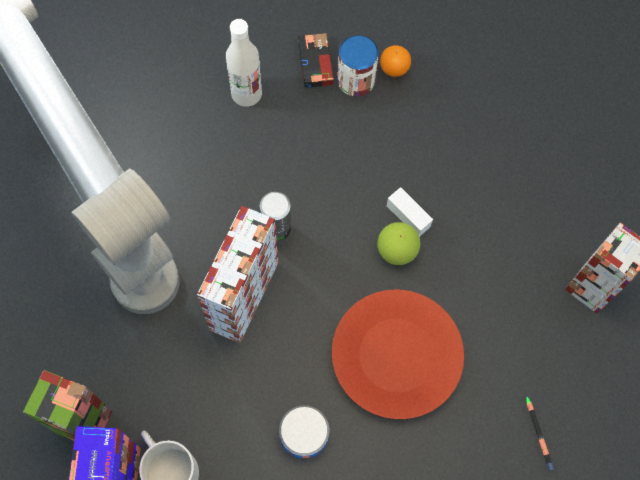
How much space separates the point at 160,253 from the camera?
154.4 centimetres

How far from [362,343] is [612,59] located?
779mm

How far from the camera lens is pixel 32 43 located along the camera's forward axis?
1.439 meters

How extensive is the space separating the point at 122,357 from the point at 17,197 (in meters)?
0.376

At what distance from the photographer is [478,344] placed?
1.676 metres

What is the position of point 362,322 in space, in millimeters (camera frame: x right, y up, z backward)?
(76, -147, -1676)

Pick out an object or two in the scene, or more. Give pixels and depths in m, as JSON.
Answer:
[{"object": "can", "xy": [304, 431], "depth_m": 1.582}, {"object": "box", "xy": [315, 60], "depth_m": 1.850}]

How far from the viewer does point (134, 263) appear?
146.4cm

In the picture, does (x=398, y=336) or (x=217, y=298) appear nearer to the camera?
(x=217, y=298)

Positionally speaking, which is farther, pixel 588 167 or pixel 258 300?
pixel 588 167

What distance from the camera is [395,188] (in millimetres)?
1780

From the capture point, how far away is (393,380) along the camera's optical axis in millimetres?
1646

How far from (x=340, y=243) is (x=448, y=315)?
239mm

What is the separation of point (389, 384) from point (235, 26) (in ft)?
2.226

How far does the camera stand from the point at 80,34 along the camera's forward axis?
6.196 ft

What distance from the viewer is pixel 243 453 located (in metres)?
1.603

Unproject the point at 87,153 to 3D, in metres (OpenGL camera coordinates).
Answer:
(-0.327, 0.122, -1.322)
